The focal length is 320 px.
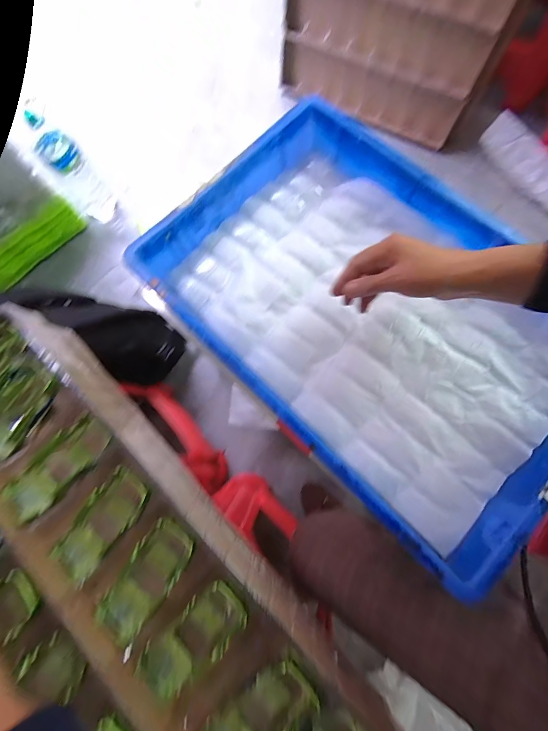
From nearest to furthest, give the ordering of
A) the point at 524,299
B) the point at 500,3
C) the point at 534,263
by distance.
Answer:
1. the point at 534,263
2. the point at 524,299
3. the point at 500,3

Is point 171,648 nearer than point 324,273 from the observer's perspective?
Yes

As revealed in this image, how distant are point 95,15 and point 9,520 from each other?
2.303 m

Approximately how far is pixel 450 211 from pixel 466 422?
271 mm

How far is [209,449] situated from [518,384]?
644 mm

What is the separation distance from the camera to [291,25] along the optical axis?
1.044 meters

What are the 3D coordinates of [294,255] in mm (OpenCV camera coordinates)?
(30, -159, 454)

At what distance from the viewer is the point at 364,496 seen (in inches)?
12.90

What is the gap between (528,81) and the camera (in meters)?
1.039

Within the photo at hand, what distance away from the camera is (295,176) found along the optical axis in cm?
48.9

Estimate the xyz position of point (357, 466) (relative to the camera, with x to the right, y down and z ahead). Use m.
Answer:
(0.100, 0.121, 0.379)

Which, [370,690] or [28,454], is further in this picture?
[28,454]

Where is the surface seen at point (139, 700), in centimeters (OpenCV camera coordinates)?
(-12.8, 31.8, 30.0)

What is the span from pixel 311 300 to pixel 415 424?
0.210 meters

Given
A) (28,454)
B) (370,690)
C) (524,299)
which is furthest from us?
(28,454)

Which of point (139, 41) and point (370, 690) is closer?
point (370, 690)

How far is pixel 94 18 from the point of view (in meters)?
1.547

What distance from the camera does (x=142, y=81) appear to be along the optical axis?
1591 mm

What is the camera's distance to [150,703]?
0.998 ft

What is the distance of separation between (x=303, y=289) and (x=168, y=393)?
557 mm

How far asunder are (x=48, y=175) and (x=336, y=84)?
39.85 inches

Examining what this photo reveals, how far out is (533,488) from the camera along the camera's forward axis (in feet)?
1.083

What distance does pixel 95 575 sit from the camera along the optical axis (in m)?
0.336
